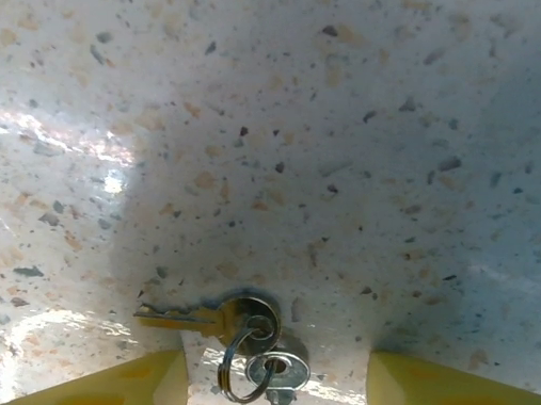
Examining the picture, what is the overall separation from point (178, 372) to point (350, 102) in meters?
0.063

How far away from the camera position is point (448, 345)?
87 millimetres

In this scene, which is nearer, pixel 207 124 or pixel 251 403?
pixel 207 124

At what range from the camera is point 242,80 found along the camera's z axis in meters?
0.065

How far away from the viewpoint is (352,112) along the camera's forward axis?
0.066m

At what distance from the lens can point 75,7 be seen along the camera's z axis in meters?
0.061

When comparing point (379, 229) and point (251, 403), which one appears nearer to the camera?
point (379, 229)

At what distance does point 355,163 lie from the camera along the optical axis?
70 mm

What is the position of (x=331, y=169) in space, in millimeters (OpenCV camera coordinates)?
(10, -5, 71)

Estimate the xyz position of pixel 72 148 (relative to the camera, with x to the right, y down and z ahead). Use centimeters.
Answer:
(-3.4, -0.9, 7.1)

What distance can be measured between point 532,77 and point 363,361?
6.4 cm

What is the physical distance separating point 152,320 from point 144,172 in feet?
0.110

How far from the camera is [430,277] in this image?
80 mm

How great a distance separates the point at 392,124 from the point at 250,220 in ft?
0.096

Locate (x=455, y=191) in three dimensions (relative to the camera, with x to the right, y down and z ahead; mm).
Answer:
(32, -2, 72)

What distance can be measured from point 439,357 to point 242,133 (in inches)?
2.53

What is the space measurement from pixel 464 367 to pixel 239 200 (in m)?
0.062

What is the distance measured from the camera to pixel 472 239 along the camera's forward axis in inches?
2.98

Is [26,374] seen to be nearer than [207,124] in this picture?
No

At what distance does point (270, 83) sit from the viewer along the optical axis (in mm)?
65

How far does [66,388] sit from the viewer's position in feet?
0.235
